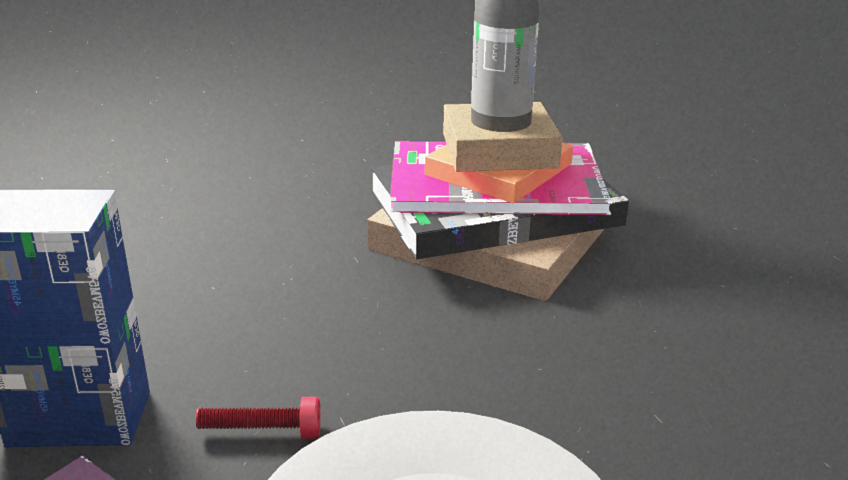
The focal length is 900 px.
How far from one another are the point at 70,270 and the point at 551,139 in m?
0.446

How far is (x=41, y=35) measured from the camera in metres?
1.543

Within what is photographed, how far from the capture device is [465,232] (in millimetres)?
826

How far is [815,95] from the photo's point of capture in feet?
4.319

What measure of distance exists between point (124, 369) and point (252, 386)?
110 mm

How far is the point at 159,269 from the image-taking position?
0.872 m

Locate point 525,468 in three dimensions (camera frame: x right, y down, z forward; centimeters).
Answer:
(7.0, 15.8, 62.4)

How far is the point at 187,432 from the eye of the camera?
66.9 cm

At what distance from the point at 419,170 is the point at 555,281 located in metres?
0.177

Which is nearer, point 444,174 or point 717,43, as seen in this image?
point 444,174

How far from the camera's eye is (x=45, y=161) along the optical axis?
1.089 meters

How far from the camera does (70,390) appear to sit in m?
0.629

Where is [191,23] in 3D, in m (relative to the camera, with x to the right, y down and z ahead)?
(-0.417, -0.388, 1.615)

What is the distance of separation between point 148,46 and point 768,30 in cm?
108.0

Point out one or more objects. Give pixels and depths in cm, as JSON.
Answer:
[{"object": "bolt", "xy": [265, 418], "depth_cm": 65.5}]

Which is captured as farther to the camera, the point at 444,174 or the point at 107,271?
the point at 444,174

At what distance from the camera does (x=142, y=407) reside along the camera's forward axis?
2.253ft

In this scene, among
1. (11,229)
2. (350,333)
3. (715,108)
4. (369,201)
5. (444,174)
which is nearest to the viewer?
(11,229)
